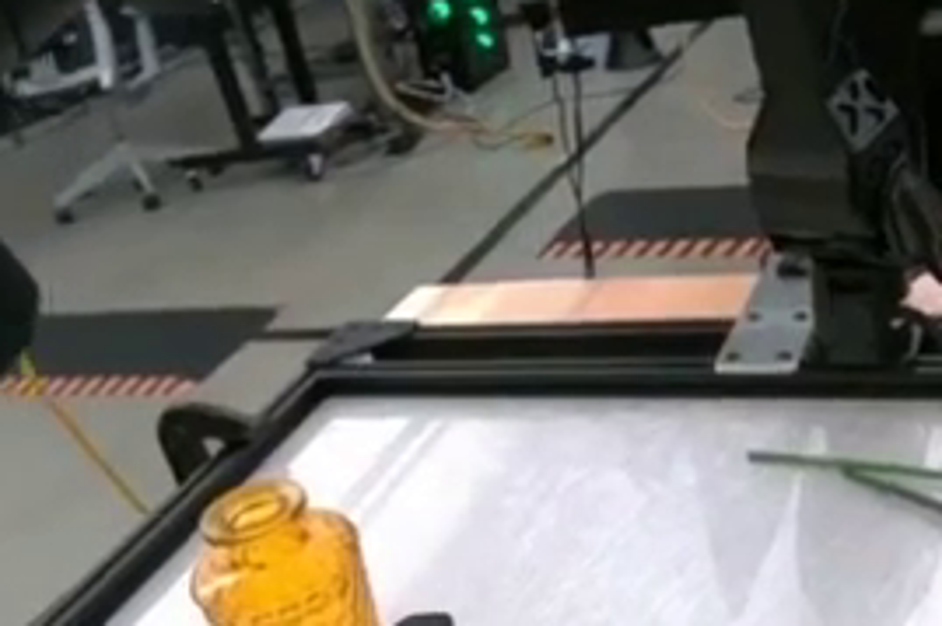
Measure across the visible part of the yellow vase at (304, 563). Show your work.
Actual size ≈ 7.1 cm
Edges: (212, 620), (356, 532)
Apparent size = √((356 − 212)² + (620 − 532)²) = 169 px
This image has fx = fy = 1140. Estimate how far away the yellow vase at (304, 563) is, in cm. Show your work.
Distance = focal length × actual size / apparent size = 1140 × 7.1 / 169 = 47.9 cm
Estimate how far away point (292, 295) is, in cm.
335.1
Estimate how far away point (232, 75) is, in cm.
423.5
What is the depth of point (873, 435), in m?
0.640
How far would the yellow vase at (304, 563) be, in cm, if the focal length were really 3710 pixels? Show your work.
Distance = focal length × actual size / apparent size = 3710 × 7.1 / 169 = 155.9 cm
